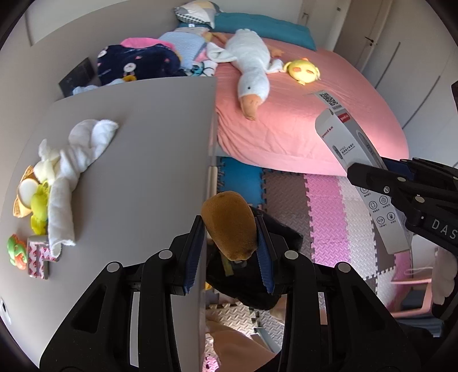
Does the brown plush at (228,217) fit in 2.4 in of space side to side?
Yep
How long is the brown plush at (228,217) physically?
1.7 in or so.
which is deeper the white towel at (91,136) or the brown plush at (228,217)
That's the white towel.
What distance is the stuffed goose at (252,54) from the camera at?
That's 29.4 in.
